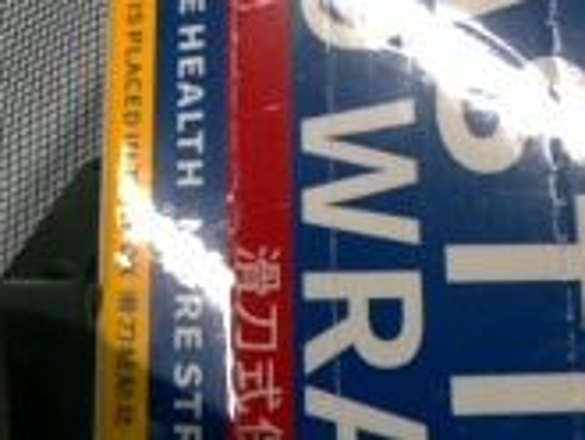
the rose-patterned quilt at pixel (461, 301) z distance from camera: Rose-patterned quilt not visible.
the box at pixel (469, 157) camera distance: 0.070 m.
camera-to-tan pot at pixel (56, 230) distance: No tan pot in this image.
